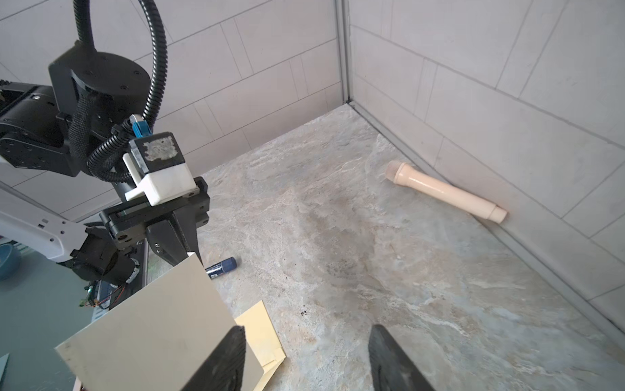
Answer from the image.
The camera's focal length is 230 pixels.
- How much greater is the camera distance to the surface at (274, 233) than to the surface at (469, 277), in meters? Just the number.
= 0.134
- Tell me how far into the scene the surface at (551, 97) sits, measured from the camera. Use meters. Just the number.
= 0.330
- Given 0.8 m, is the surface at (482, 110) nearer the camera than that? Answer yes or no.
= yes
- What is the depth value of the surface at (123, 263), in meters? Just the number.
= 0.510
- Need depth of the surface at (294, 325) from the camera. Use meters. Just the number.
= 0.406
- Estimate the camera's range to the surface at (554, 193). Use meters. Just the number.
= 0.366
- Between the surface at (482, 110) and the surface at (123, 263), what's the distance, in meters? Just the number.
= 0.804
